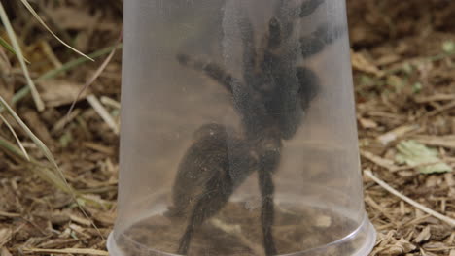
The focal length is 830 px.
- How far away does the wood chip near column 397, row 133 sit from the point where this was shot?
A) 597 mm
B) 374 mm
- B
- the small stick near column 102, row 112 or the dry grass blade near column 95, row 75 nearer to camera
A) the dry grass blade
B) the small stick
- A
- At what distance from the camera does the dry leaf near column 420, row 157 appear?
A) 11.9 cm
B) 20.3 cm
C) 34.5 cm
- C
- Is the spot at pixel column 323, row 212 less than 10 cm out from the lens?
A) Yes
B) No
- B
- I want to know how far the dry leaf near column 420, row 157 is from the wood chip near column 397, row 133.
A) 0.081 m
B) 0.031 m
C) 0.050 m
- B
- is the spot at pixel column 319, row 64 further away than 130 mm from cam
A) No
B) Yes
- B
